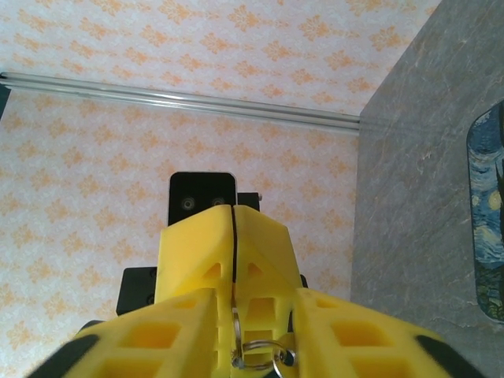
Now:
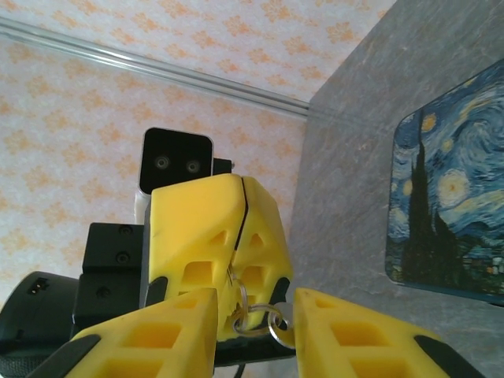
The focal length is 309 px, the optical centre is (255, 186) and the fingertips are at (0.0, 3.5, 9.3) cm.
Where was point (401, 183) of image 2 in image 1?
[484, 195]
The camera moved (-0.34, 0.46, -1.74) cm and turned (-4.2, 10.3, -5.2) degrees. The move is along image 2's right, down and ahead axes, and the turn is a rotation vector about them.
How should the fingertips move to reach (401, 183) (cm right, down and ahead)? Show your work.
Match in image 1: (484, 195)
Lens distortion: small
With the camera's turn undone = (484, 195) rotated by (4.2, -10.3, 5.2) degrees = (407, 189)
Disparity in x = 407 - 401 = 6 px, too small to triangulate
Depth ≈ 23.0 cm
Right of the camera = (x - centre x) * depth / focal length = (401 - 255) * 23.0 / 309 = 10.9 cm
Down from the camera = (y - centre y) * depth / focal length = (183 - 186) * 23.0 / 309 = -0.2 cm
From the fingertips = (right, down, depth) - fingertips = (10.9, -0.2, 23.0) - (0.0, 3.5, 9.3) = (10.9, -3.7, 13.7) cm
Between the fingers? no
